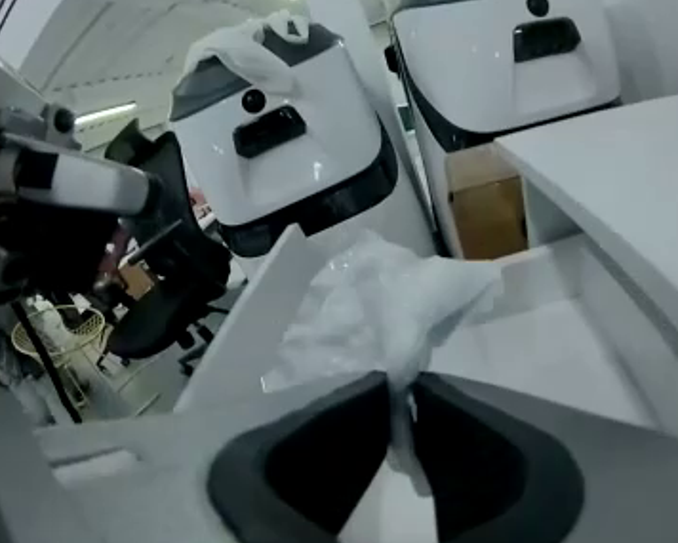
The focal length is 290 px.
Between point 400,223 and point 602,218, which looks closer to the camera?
point 602,218

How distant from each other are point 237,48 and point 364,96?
331mm

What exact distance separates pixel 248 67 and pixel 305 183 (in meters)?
0.297

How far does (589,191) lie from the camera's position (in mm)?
115

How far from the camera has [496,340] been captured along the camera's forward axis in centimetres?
29.6

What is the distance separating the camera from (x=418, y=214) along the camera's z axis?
0.835 metres

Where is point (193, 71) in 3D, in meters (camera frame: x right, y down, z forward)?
(-0.370, -0.455, 0.575)

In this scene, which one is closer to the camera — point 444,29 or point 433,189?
point 444,29

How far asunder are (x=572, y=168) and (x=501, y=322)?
21.7 cm

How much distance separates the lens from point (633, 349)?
0.557 ft

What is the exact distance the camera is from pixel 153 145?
1127mm

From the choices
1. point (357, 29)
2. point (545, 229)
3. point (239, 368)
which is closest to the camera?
point (239, 368)

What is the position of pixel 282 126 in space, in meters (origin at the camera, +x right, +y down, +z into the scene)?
(-0.142, -0.334, 0.631)

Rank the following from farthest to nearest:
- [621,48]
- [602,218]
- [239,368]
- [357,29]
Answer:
1. [357,29]
2. [621,48]
3. [239,368]
4. [602,218]

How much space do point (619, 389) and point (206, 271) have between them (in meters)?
1.401

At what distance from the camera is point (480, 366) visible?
0.282 meters

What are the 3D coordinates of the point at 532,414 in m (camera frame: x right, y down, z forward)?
(0.052, 0.043, 0.067)

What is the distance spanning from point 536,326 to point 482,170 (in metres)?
0.239

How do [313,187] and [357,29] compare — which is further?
[357,29]

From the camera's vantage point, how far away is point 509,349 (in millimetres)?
278

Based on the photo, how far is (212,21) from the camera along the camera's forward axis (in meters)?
2.750

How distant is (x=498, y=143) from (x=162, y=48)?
4532 mm

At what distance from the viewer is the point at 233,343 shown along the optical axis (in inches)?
8.31
